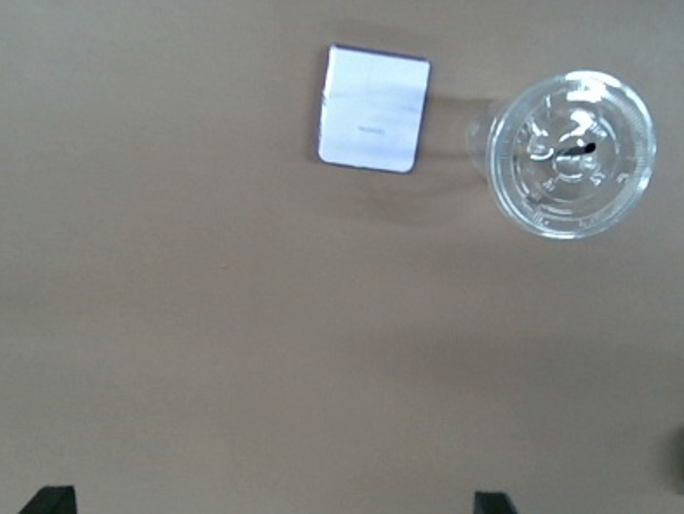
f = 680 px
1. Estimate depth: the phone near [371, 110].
511 mm
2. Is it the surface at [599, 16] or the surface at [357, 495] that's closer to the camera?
the surface at [599, 16]
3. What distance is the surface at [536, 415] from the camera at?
596 mm
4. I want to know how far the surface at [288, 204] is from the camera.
538 mm
